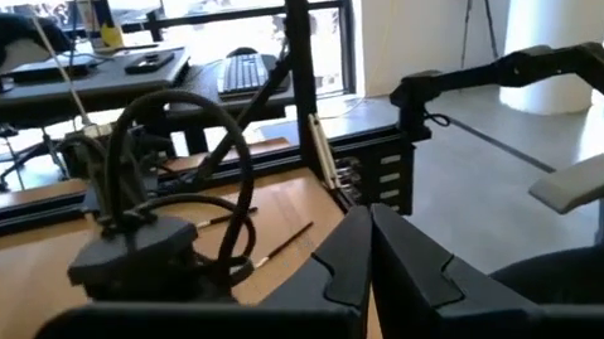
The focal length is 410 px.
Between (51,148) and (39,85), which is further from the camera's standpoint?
(51,148)

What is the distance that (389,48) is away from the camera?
3.452 m

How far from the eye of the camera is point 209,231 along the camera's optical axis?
0.667 metres

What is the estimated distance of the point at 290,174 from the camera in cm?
81.4

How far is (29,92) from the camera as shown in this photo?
99.9 cm

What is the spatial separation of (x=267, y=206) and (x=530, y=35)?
9.225ft

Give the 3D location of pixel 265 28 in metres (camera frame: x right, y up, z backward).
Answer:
(-0.311, 1.226, -3.525)

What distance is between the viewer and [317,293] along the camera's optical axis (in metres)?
0.062

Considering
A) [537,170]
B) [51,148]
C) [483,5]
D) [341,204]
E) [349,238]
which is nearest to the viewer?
[349,238]

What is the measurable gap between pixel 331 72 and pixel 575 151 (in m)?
2.113

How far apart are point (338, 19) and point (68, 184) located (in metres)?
3.170

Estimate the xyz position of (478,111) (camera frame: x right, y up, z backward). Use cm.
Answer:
(146.3, 47.9, -325.3)

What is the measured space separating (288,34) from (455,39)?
3.229 m

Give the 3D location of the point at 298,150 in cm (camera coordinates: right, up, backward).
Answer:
(-0.6, 4.0, -86.9)

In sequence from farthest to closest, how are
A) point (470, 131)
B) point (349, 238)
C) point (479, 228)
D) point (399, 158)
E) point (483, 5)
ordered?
point (483, 5) > point (470, 131) > point (479, 228) > point (399, 158) > point (349, 238)

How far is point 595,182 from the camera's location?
2.610 feet

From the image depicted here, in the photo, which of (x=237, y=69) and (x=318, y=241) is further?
(x=237, y=69)

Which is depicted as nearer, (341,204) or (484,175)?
(341,204)

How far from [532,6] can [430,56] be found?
0.985 metres

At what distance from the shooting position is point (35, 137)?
287.1cm

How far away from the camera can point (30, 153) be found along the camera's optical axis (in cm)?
270.6

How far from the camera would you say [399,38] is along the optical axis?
11.217 ft

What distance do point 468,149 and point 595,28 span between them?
119.1 centimetres
